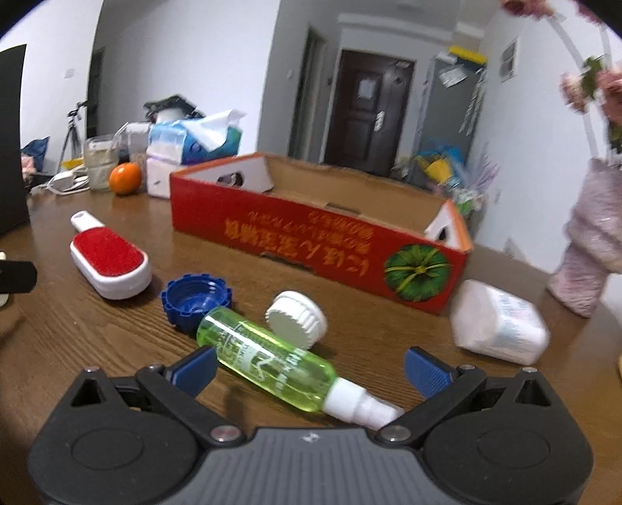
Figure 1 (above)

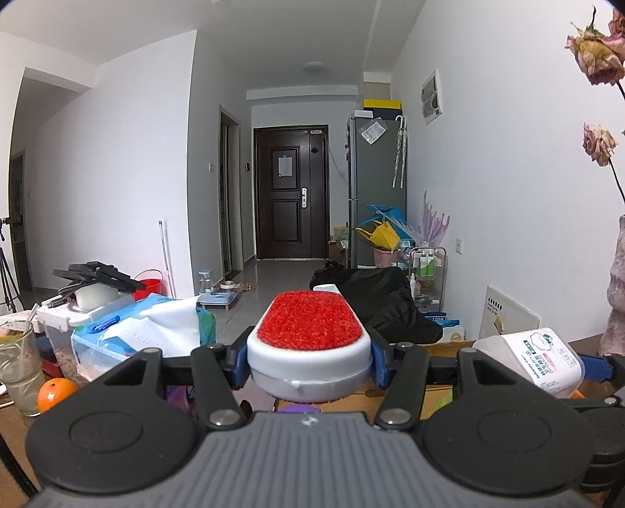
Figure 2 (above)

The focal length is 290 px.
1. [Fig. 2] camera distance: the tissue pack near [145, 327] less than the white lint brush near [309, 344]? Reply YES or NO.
NO
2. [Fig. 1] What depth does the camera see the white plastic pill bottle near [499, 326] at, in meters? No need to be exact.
0.19 metres
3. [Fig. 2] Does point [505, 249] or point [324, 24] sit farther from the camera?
point [324, 24]
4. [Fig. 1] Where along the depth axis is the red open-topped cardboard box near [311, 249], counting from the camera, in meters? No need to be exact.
0.27 metres
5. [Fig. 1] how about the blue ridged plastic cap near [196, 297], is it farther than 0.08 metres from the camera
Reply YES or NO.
YES
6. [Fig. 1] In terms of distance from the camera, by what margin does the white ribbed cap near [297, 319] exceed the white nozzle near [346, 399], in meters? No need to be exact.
0.04 metres
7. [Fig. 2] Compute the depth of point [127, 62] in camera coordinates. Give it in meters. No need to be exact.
2.05 metres
